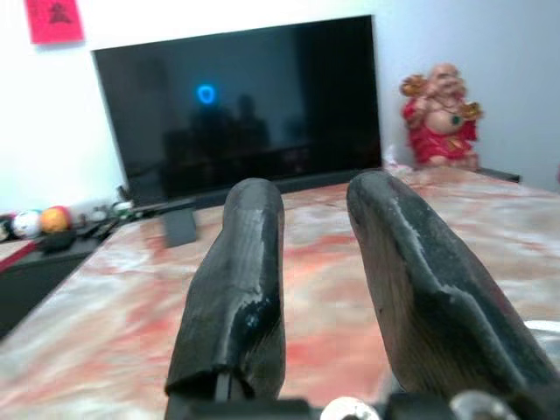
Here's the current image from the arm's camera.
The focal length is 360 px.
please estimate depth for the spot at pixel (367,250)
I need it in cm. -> 9 cm.
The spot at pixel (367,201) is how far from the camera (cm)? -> 9 cm.
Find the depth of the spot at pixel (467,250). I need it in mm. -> 68 mm.
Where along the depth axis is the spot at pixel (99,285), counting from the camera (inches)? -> 22 in.
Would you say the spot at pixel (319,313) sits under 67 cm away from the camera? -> Yep.
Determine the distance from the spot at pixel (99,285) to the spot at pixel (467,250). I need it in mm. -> 601 mm.
